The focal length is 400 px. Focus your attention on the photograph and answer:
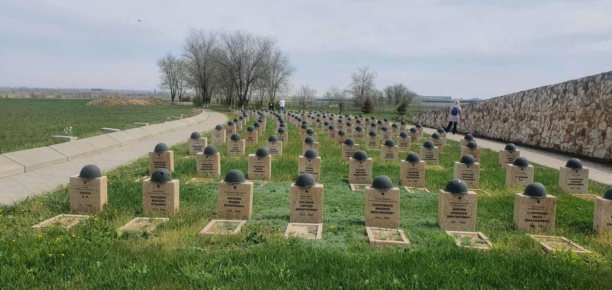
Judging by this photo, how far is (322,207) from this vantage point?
19.8 feet

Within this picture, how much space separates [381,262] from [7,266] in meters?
3.86

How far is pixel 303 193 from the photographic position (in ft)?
19.5

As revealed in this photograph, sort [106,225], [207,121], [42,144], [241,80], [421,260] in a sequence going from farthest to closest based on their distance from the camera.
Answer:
[241,80]
[207,121]
[42,144]
[106,225]
[421,260]

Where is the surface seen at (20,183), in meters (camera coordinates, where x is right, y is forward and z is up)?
(-6.09, 8.49, -0.81)

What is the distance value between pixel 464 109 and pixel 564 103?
437 inches

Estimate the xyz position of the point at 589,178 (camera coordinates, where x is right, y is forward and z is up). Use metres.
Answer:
(7.25, 10.16, -0.86)

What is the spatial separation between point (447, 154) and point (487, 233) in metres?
8.96

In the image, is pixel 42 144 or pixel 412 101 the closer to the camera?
pixel 42 144

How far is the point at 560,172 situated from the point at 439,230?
15.8 ft

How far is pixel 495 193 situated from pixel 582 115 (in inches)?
354

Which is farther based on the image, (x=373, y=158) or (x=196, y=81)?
(x=196, y=81)

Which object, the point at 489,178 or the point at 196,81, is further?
the point at 196,81

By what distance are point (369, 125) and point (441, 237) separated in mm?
19331

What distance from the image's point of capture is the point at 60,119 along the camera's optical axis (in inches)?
1059

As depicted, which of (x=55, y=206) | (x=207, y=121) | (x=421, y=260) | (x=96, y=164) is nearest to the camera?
(x=421, y=260)

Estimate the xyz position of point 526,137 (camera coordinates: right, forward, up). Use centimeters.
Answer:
(1026, 1848, 35)

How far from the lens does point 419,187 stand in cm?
889

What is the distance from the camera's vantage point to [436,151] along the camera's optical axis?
12164mm

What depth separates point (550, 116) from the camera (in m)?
16.7

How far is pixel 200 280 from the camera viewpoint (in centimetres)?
389

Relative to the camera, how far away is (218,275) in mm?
3996

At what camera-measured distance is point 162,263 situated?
13.8ft
